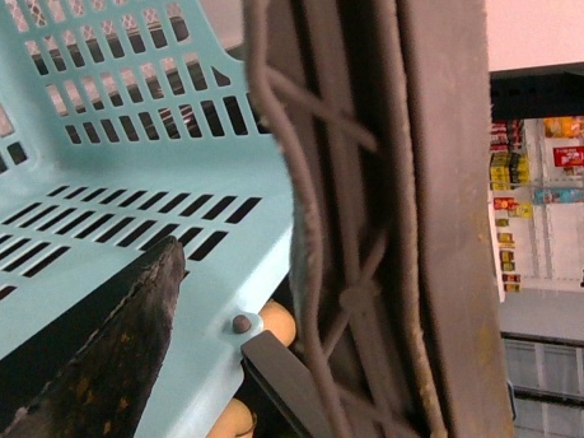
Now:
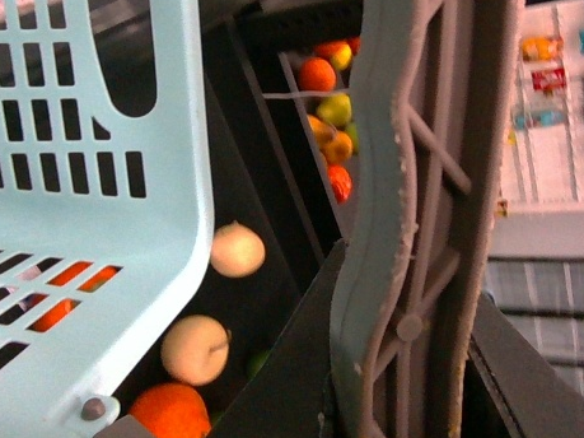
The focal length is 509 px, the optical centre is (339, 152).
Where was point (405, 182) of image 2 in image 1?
moved
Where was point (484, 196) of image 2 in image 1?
moved
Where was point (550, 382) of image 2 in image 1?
on the gripper
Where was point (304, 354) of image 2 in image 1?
on the gripper
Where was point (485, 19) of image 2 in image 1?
moved
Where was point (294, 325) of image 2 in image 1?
on the gripper
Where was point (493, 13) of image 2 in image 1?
moved
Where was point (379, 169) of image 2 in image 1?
moved
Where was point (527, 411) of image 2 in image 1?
on the gripper
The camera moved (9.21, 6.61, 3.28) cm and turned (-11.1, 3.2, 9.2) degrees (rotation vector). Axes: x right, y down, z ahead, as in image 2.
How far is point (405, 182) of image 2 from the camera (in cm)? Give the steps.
Match in image 1: it moved, so can't triangulate
Depth by eye ≈ 6.2 cm
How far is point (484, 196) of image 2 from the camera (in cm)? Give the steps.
Match in image 1: it moved, so can't triangulate
Depth by eye ≈ 6.6 cm
